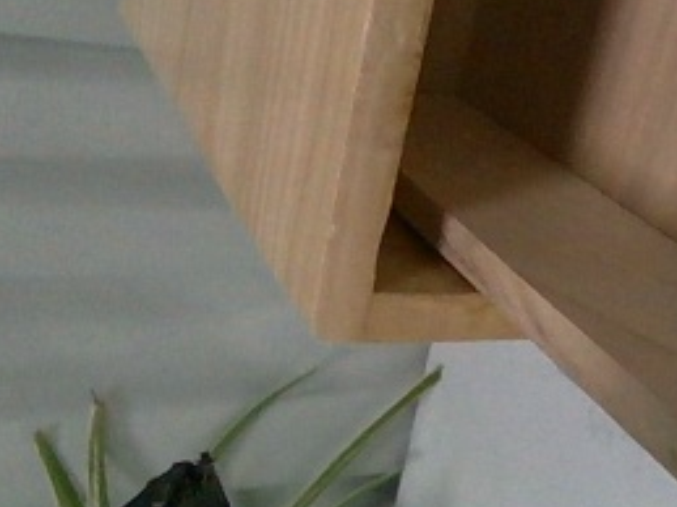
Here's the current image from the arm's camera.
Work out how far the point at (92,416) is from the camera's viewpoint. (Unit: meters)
0.555
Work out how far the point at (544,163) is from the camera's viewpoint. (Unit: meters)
0.257
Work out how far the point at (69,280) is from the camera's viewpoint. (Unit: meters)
0.525
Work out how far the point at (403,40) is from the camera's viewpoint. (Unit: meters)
0.179
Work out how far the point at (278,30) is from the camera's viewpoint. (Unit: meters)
0.222
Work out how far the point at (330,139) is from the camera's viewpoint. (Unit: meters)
0.192
